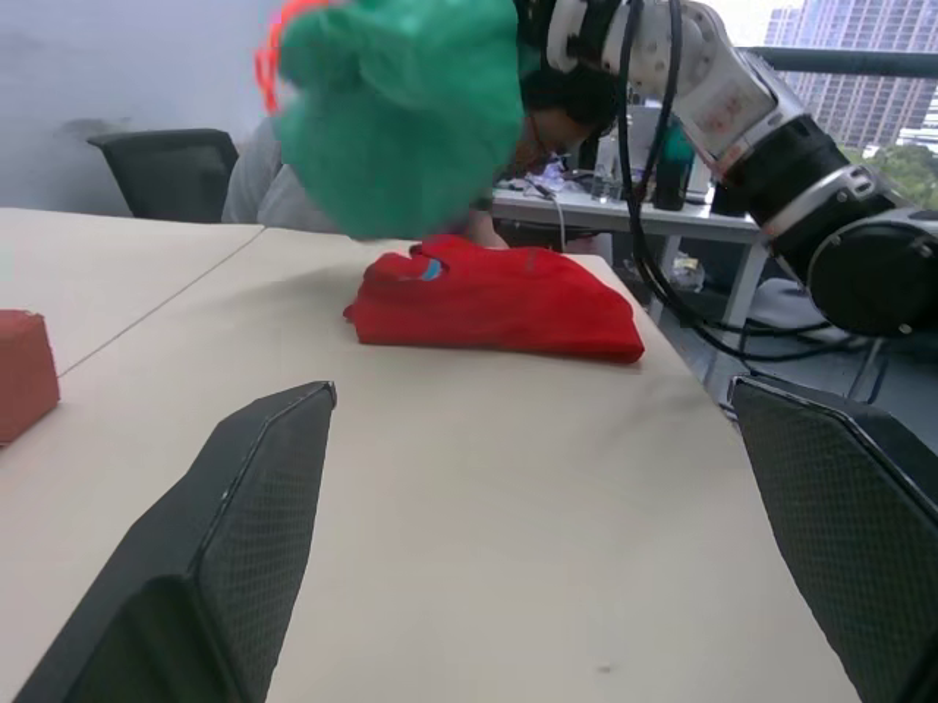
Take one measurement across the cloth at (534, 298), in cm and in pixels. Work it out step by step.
Real size ≈ 21.2 cm
Endpoints: (361, 286), (630, 306)
Size in the image = √((630 − 361)² + (306 − 286)²) = 270 px
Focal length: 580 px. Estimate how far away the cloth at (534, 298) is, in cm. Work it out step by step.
Depth = focal length × real size ÷ size in the image = 580 × 21.2 ÷ 270 = 45.5 cm
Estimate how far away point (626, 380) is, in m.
0.41
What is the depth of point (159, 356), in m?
0.37
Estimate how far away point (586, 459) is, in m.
0.30
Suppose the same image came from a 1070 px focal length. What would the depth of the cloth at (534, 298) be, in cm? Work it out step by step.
Depth = focal length × real size ÷ size in the image = 1070 × 21.2 ÷ 270 = 84.0 cm
